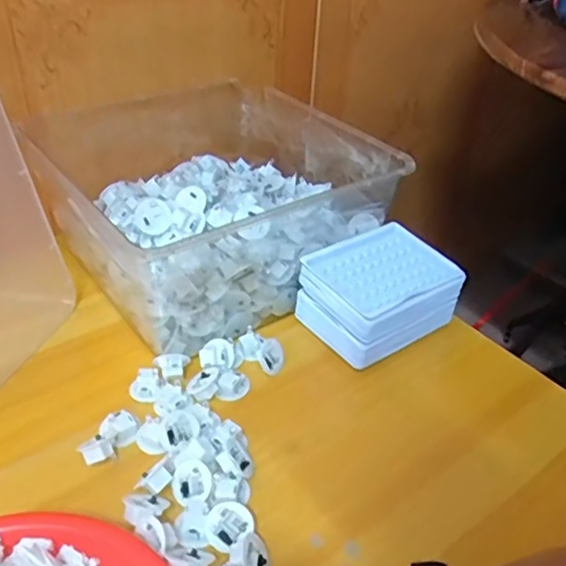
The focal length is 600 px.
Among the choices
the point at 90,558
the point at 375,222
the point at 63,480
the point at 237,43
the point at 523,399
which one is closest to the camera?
the point at 90,558

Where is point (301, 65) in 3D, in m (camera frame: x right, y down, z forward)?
(0.024, -0.294, 0.809)

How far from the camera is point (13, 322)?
23.20 inches

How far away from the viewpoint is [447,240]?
1455 mm

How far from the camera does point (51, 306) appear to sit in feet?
1.98

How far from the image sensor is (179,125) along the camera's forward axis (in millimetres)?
773

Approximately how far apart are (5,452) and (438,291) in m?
0.40

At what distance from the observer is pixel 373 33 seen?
845 mm

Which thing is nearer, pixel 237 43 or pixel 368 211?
pixel 368 211

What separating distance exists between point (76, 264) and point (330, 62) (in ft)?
1.47

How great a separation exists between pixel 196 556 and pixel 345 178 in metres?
0.42

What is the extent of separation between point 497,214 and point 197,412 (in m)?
1.02

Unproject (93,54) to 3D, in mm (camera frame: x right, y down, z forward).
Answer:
(-199, -241, 630)

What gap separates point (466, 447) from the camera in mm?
510

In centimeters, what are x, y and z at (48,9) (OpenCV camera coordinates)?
(-22.7, -26.5, 58.1)

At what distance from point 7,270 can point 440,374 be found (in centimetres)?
45.3

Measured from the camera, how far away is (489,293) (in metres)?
1.53

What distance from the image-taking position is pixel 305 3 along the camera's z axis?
2.502 feet

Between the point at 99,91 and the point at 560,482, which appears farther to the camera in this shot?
the point at 99,91

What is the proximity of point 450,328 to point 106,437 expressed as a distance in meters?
0.35

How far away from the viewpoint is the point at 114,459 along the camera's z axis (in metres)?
0.47

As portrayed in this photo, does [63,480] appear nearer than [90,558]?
No

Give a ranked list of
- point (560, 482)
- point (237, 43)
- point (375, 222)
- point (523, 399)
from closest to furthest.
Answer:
point (560, 482) → point (523, 399) → point (375, 222) → point (237, 43)
